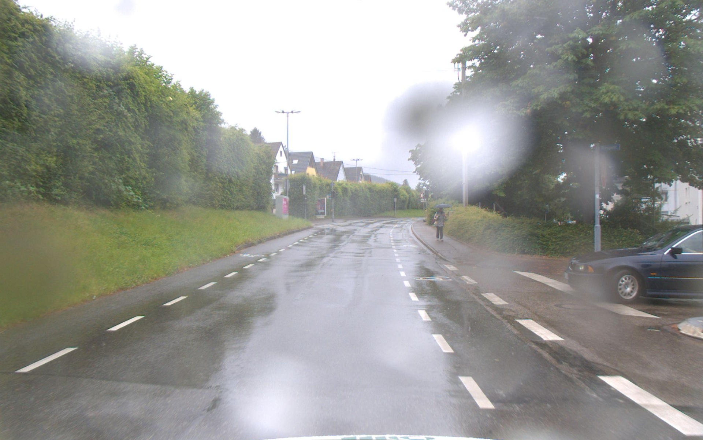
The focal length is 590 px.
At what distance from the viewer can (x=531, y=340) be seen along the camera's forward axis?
289 inches

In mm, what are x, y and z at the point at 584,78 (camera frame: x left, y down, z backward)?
(-7133, -4125, -18566)

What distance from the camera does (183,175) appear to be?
22.8m

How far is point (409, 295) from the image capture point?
11.3 m

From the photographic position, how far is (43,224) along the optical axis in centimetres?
1262

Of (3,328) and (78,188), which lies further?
(78,188)

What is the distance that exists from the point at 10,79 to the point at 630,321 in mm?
12862

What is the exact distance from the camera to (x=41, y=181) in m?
14.6

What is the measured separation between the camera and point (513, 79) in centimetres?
2091

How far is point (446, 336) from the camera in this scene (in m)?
7.48

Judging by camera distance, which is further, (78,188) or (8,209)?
(78,188)

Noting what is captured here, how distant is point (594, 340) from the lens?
285 inches

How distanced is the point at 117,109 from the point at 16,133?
5.00m

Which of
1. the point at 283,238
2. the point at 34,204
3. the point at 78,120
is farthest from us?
the point at 283,238

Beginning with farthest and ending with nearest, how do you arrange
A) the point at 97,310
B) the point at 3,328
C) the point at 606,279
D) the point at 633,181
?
the point at 633,181, the point at 606,279, the point at 97,310, the point at 3,328

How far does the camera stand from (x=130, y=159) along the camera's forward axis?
19.2 m

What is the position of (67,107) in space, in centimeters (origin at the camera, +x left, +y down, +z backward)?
(744, -268, -1520)

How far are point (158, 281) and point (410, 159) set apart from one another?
67.8 metres

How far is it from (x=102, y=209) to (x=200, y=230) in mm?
4517

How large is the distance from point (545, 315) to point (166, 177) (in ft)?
55.8

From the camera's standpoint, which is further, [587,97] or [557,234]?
[557,234]

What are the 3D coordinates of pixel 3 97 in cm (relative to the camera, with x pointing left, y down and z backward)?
(740, -237, -1239)

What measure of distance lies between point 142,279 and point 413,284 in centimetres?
575
